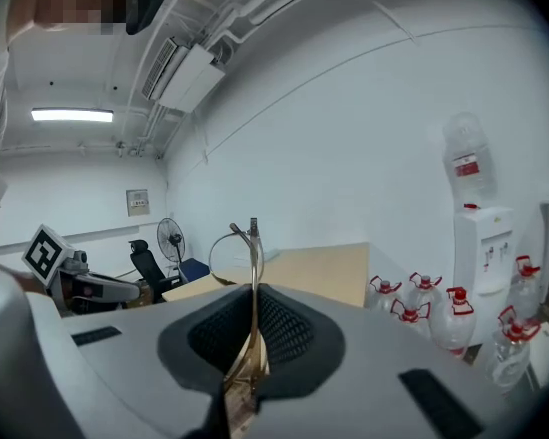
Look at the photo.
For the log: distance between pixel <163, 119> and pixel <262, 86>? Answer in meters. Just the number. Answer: 1.926
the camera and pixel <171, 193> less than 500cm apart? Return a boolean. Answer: true
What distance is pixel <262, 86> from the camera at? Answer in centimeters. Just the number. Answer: 127.0
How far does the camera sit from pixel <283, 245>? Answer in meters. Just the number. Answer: 1.405
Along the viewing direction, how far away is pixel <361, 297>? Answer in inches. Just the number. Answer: 17.5
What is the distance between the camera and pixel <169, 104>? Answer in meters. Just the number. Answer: 1.427
